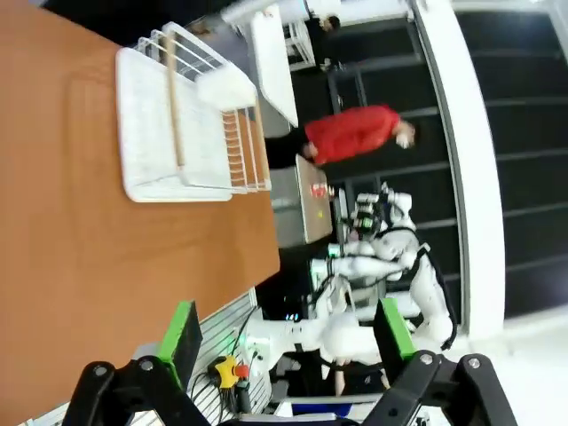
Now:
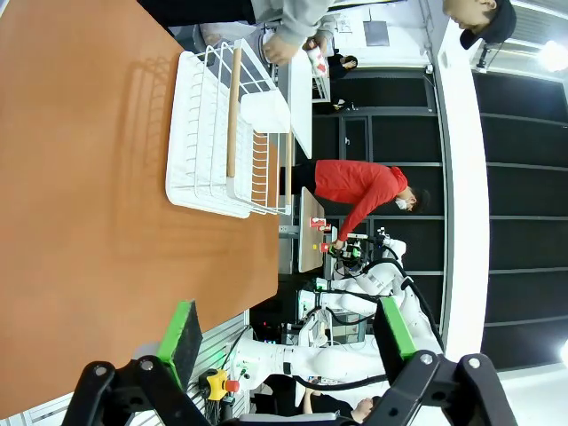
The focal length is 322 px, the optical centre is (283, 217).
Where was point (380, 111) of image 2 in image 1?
[368, 66]
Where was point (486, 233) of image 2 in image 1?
[495, 175]
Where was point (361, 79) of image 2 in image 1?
[345, 37]
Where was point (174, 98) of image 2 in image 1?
[119, 98]
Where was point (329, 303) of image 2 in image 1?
[342, 270]
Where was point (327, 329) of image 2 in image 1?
[347, 295]
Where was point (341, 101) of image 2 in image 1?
[327, 63]
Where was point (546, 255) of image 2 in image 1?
[557, 189]
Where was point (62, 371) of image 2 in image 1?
[46, 386]
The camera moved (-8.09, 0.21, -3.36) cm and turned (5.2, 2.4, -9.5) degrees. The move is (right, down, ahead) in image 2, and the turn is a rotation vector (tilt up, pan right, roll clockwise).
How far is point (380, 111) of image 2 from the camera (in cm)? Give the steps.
Match in image 1: (368, 66)
Lens distortion: too large to triangulate
Depth: about 517.1 cm
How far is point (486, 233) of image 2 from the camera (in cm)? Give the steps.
Match in image 1: (495, 175)
Lens distortion: too large to triangulate
Depth: about 404.9 cm
